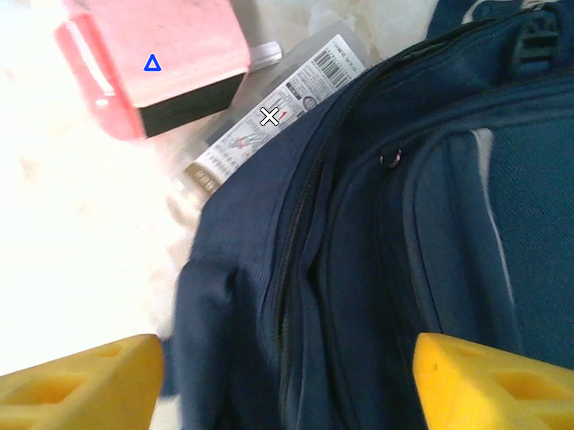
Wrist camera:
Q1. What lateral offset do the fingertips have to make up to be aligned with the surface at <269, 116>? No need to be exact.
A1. 1 centimetre left.

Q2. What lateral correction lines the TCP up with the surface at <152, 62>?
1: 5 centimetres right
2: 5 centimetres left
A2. 2

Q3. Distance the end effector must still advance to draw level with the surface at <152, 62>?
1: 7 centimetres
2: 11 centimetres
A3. 1

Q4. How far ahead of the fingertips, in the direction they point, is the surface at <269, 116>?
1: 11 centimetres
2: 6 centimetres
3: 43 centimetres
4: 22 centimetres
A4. 1

